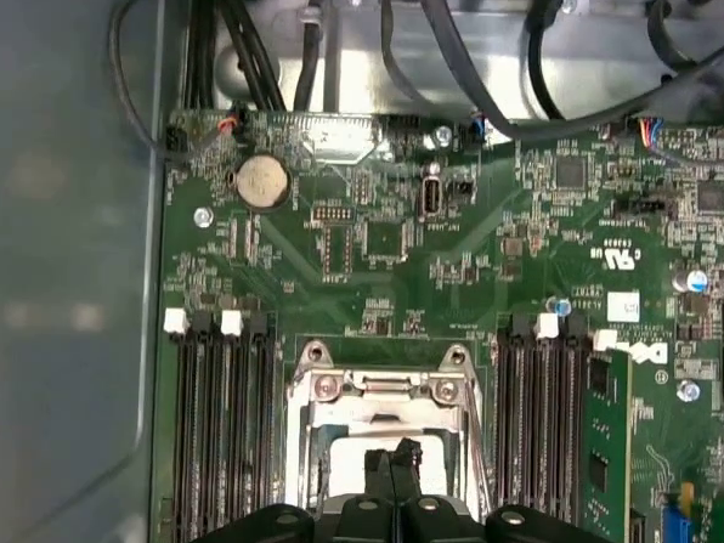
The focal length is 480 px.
nearer the camera? the point at column 532, row 118 or the point at column 184, row 337
A) the point at column 532, row 118 B) the point at column 184, row 337
Answer: B)
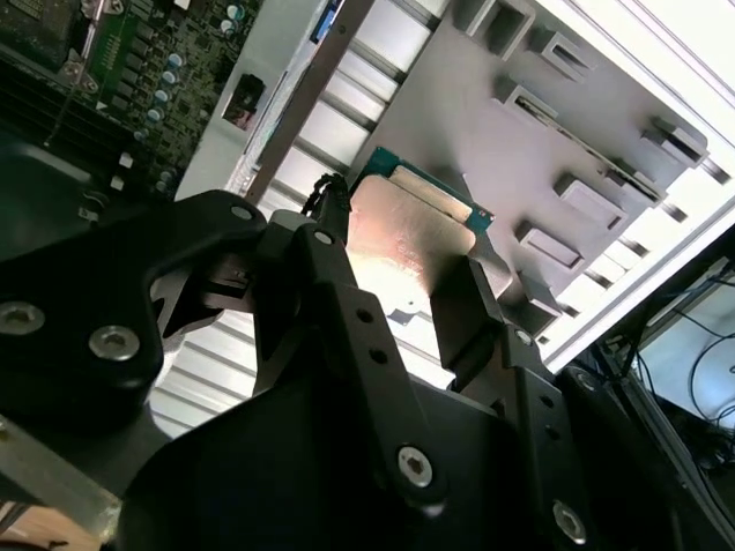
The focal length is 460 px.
nearer the camera? the point at column 259, row 486 or the point at column 603, row 329
A) the point at column 259, row 486 B) the point at column 603, row 329
Answer: A)
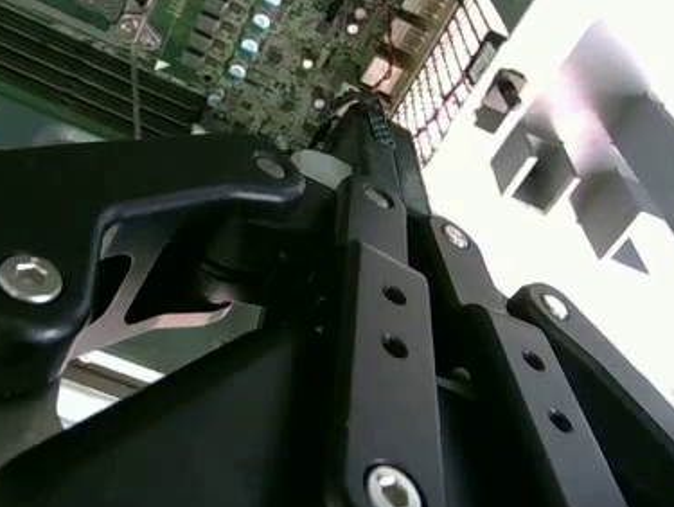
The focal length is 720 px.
nearer the camera? the point at column 96, row 383 or the point at column 552, row 90
A) the point at column 96, row 383 B) the point at column 552, row 90
Answer: A)
